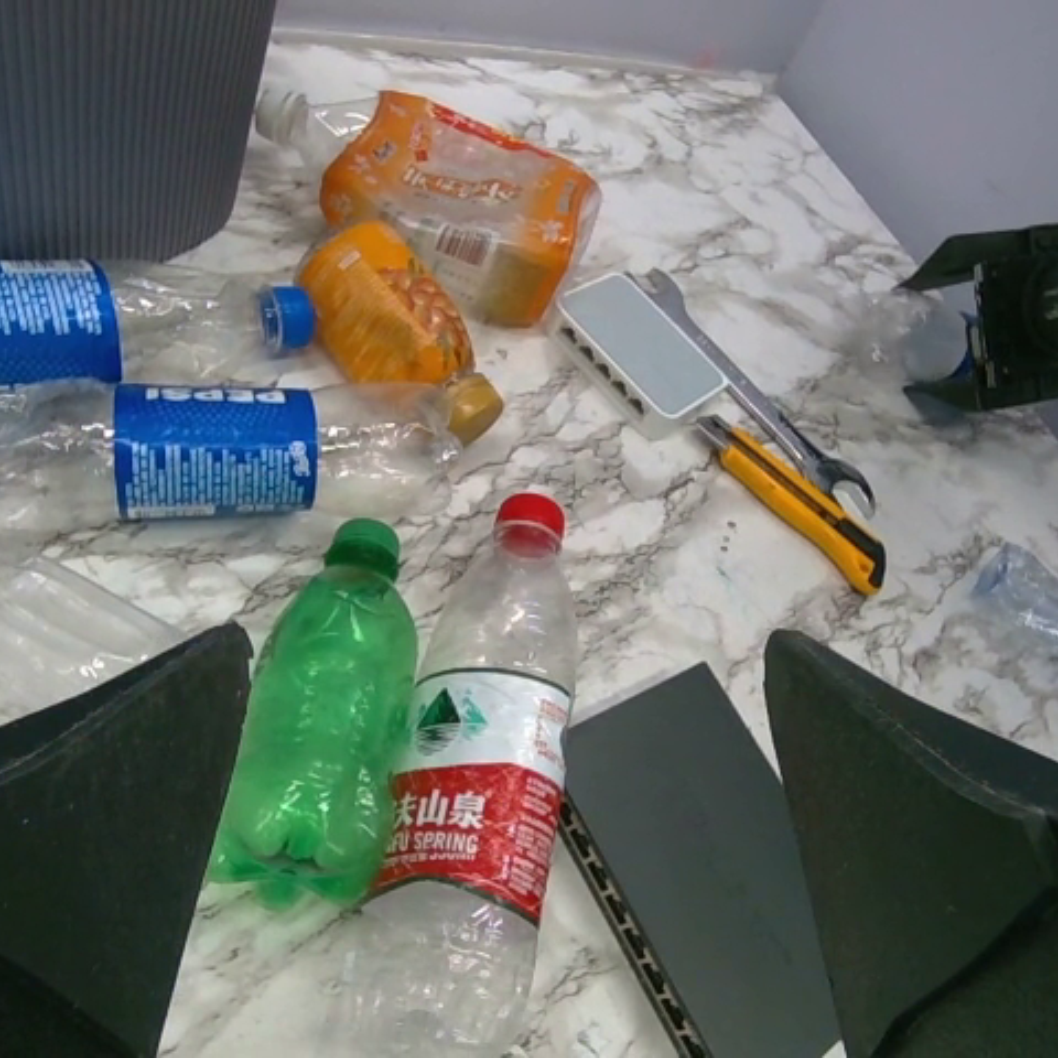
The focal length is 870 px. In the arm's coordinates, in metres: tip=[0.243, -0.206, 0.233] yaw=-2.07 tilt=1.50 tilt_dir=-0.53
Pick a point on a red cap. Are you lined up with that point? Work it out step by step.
Red cap: at (534, 508)
Going straight down, the gripper lands at: (327, 881)
Error right in the picture ≈ 0.070 m
Error up in the picture ≈ 0.169 m
Picture right, in the arm's axes = (cos(yaw), sin(yaw)) = (cos(-2.07), sin(-2.07)) = (-0.479, -0.878)
Picture up, in the arm's axes = (-sin(yaw), cos(yaw)) = (0.878, -0.479)
Move = error right × picture right + error up × picture up = 0.070 × (-0.479, -0.878) + 0.169 × (0.878, -0.479) = (0.115, -0.142) m
New position = tip + move = (0.243, -0.206) + (0.115, -0.142) = (0.358, -0.348) m
Distance to move = √(0.115² + (-0.142)²) = 0.183 m
Lined up (within 0.02 m)? 0.183 ≥ 0.02, so no
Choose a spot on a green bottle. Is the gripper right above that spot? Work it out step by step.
Green bottle: at (305, 825)
Going straight down, the gripper lands at: (327, 881)
Error right in the picture ≈ -0.011 m
Error up in the picture ≈ 0.012 m
Picture right, in the arm's axes = (cos(yaw), sin(yaw)) = (cos(-2.07), sin(-2.07)) = (-0.479, -0.878)
Picture up, in the arm's axes = (-sin(yaw), cos(yaw)) = (0.878, -0.479)
Move = error right × picture right + error up × picture up = -0.011 × (-0.479, -0.878) + 0.012 × (0.878, -0.479) = (0.016, 0.004) m
New position = tip + move = (0.243, -0.206) + (0.016, 0.004) = (0.259, -0.202) m
Distance to move = √(0.016² + 0.004²) = 0.016 m
Lined up (within 0.02 m)? 0.016 < 0.02, so yes
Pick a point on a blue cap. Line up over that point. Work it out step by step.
Blue cap: at (285, 307)
Going straight down, the gripper lands at: (327, 881)
Error right in the picture ≈ -0.055 m
Error up in the picture ≈ 0.258 m
Picture right, in the arm's axes = (cos(yaw), sin(yaw)) = (cos(-2.07), sin(-2.07)) = (-0.479, -0.878)
Picture up, in the arm's axes = (-sin(yaw), cos(yaw)) = (0.878, -0.479)
Move = error right × picture right + error up × picture up = -0.055 × (-0.479, -0.878) + 0.258 × (0.878, -0.479) = (0.253, -0.075) m
New position = tip + move = (0.243, -0.206) + (0.253, -0.075) = (0.496, -0.281) m
Distance to move = √(0.253² + (-0.075)²) = 0.264 m
Lined up to begin with (within 0.02 m)? 0.264 ≥ 0.02, so no
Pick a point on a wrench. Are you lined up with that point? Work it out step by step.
Wrench: at (834, 474)
Going straight down, the gripper lands at: (327, 881)
Error right in the picture ≈ 0.288 m
Error up in the picture ≈ 0.280 m
Picture right, in the arm's axes = (cos(yaw), sin(yaw)) = (cos(-2.07), sin(-2.07)) = (-0.479, -0.878)
Picture up, in the arm's axes = (-sin(yaw), cos(yaw)) = (0.878, -0.479)
Move = error right × picture right + error up × picture up = 0.288 × (-0.479, -0.878) + 0.280 × (0.878, -0.479) = (0.108, -0.387) m
New position = tip + move = (0.243, -0.206) + (0.108, -0.387) = (0.351, -0.593) m
Distance to move = √(0.108² + (-0.387)²) = 0.402 m
Lined up (within 0.02 m)? 0.402 ≥ 0.02, so no
